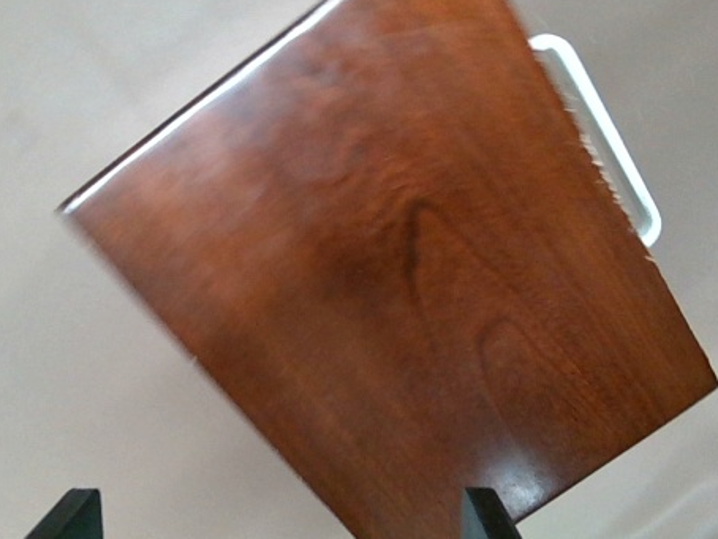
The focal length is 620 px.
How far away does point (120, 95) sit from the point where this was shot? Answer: ~0.500 metres
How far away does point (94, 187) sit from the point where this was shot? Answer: ~0.318 metres
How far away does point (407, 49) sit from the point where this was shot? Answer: ~0.324 metres
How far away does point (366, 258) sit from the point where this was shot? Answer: ~0.351 metres
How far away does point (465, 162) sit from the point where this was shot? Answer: ~0.345 metres
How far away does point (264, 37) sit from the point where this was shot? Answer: ~0.506 metres
